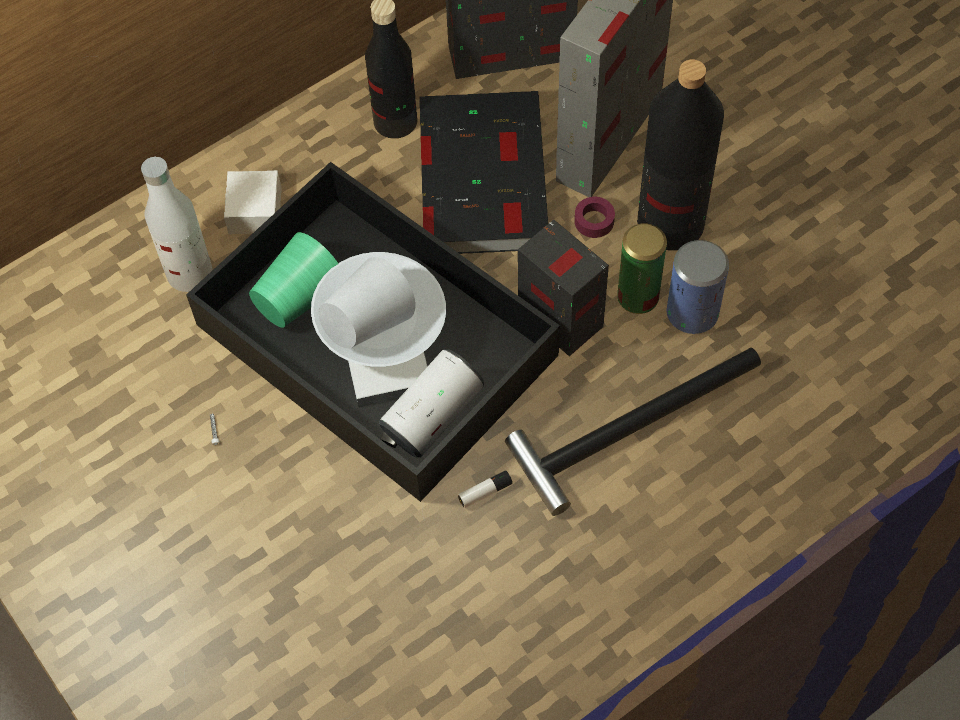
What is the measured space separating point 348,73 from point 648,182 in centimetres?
49.5

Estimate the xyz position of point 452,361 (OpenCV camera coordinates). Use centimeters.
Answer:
(-3.3, 0.2, 192.3)

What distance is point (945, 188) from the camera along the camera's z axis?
2139mm

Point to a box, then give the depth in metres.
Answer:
(607, 84), 1.969 metres

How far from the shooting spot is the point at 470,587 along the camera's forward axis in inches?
74.22

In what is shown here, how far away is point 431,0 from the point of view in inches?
102.29

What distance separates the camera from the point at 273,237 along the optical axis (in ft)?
6.80

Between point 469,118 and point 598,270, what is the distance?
0.37m

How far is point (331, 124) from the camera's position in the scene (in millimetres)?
2212

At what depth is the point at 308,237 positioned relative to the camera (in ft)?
6.62

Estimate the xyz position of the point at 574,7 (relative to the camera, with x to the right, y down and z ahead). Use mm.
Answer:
(125, -468, 2159)

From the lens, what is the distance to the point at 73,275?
2.10m

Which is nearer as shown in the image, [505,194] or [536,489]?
[536,489]

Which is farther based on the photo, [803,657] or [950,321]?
[950,321]

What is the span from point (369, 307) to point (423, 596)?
34.3 cm

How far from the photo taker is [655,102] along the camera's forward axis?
6.277 ft

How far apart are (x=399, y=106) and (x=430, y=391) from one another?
0.44 metres

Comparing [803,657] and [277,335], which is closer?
[803,657]
